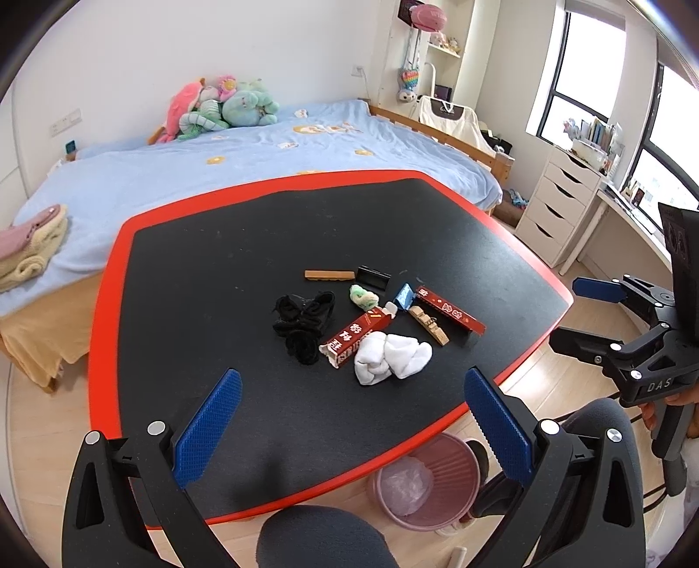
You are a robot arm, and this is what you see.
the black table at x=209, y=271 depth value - 30.8 centimeters
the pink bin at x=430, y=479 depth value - 53.2 centimeters
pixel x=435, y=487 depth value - 50.8 centimeters
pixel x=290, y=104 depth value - 126.6 centimeters
